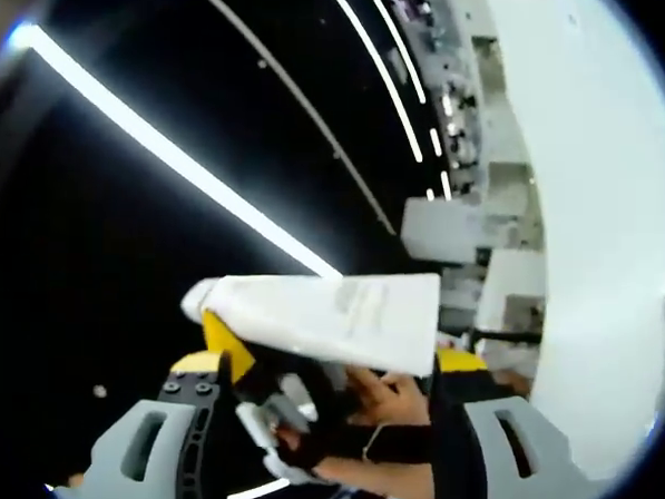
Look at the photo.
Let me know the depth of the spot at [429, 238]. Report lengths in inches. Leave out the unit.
172.6
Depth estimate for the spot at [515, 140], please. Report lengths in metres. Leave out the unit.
1.770
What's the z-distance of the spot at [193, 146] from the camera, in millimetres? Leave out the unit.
1717
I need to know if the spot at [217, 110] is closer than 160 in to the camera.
yes
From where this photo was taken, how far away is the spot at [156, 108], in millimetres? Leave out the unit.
1312
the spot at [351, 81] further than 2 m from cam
yes
